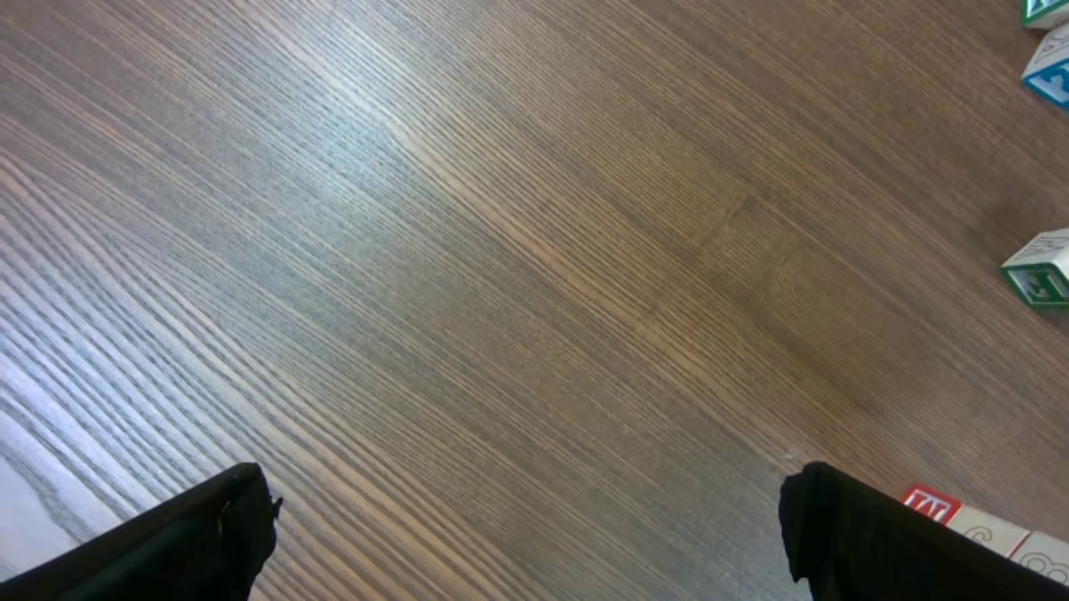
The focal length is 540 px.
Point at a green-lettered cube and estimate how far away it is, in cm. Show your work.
Location: (1038, 267)
Edge pixels: (1034, 239), (1034, 308)
Apparent size = 308 − 239 = 69 px
Physical size ≈ 3.7 cm
Depth = focal length × physical size / apparent size = 540 × 3.7 / 69 = 29.0 cm
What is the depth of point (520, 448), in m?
0.27
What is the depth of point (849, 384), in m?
0.28
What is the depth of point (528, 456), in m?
0.27
